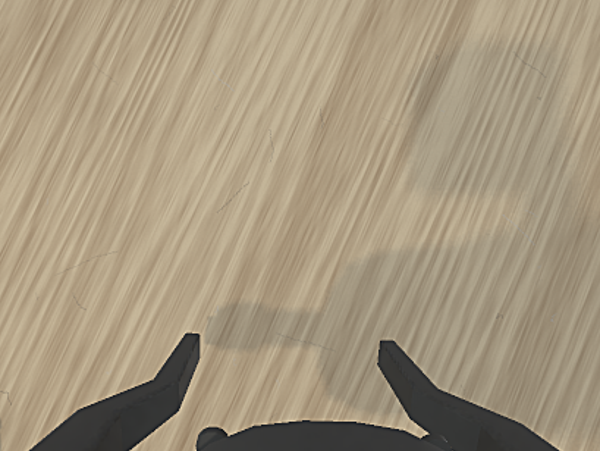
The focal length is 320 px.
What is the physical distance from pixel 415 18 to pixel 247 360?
16.0 cm

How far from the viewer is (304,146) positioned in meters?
0.136

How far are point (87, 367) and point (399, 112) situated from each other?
165mm

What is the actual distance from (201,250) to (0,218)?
3.30 inches

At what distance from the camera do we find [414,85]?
0.471ft

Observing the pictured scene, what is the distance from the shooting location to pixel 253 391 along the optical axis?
0.122 meters

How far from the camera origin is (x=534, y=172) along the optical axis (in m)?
0.144

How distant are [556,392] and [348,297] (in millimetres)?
91

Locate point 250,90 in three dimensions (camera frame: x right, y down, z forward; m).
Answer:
(-0.022, -0.057, 0.137)

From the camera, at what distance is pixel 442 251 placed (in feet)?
0.447

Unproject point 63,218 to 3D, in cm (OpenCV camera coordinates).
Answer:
(-9.7, -0.3, 12.3)

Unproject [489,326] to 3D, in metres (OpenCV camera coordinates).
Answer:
(0.076, 0.041, 0.134)

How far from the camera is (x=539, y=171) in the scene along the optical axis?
144mm

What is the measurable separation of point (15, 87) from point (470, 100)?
192 mm

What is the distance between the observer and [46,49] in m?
0.131

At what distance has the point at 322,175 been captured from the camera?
0.135 meters

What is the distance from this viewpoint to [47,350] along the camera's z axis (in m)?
0.117

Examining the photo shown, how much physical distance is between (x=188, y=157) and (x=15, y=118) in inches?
2.94
